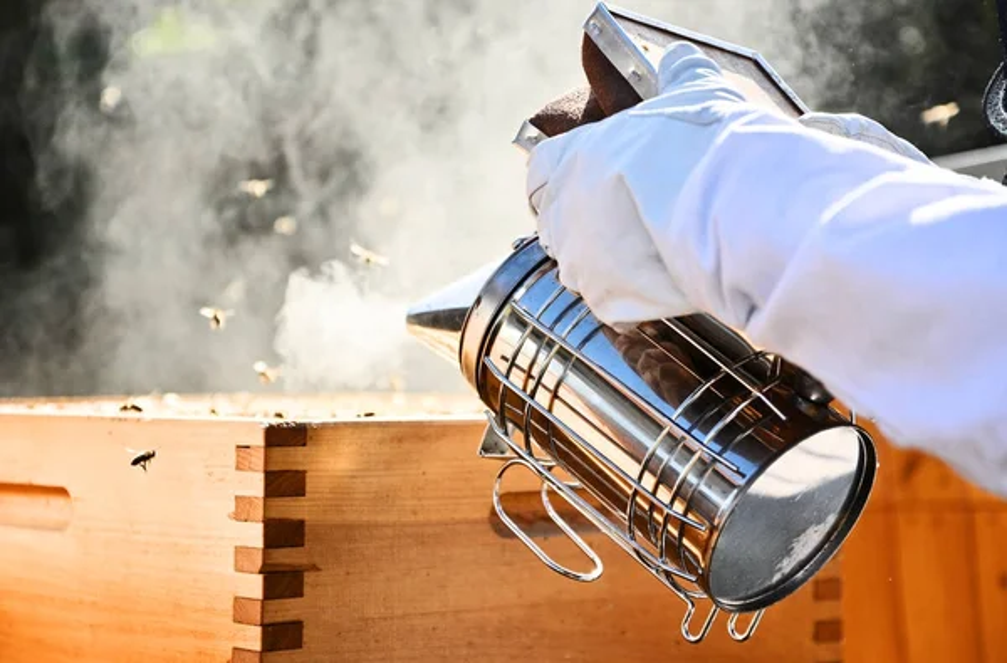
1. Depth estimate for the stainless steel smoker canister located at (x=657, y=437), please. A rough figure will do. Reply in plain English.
The camera is 71 centimeters from the stainless steel smoker canister located at (x=657, y=437).
